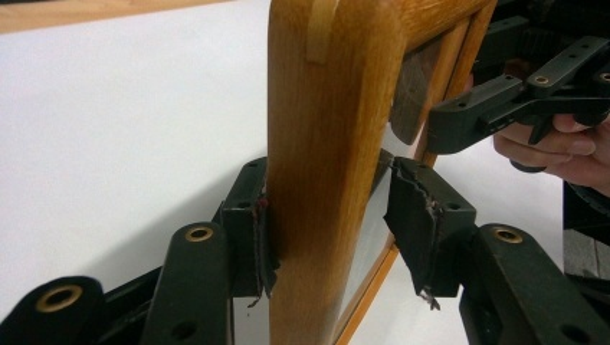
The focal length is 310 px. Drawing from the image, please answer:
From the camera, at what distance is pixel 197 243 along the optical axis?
6.8 centimetres

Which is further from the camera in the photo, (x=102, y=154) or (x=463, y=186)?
(x=463, y=186)

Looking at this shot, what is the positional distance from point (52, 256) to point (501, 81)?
0.24m

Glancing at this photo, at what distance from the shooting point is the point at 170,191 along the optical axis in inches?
8.35

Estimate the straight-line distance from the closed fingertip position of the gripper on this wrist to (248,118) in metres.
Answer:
0.19

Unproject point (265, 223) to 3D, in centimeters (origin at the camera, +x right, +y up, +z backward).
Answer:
(-1.0, -1.3, -7.8)

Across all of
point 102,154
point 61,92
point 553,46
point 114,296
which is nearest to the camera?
point 114,296

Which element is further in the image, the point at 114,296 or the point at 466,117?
the point at 466,117

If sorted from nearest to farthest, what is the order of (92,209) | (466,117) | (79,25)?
(466,117) → (92,209) → (79,25)

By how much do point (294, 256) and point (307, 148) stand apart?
32 mm

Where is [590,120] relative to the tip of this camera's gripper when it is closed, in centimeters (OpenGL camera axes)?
(12.1, 3.2, -2.8)

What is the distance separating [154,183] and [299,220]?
0.17 meters

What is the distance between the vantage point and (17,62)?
251 mm

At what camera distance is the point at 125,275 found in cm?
16.9

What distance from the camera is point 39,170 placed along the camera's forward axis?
7.67 inches

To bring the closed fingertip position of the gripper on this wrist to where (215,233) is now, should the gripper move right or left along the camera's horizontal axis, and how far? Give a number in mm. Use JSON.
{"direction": "left", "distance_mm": 30}

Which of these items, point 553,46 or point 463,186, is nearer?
point 553,46

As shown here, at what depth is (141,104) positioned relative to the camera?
0.854 feet

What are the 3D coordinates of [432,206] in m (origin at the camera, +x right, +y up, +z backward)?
(0.031, -0.008, -0.076)

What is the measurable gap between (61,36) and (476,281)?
1.236ft

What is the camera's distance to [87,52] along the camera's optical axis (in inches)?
11.20

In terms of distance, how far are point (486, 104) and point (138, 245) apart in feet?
0.63

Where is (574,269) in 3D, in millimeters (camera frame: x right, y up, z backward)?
(1066, -383, -1226)

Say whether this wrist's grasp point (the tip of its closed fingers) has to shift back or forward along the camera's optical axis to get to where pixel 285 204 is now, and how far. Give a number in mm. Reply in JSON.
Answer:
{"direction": "back", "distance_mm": 39}

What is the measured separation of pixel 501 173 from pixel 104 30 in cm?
45.4

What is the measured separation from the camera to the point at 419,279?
79 mm

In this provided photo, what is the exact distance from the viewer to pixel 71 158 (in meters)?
0.21
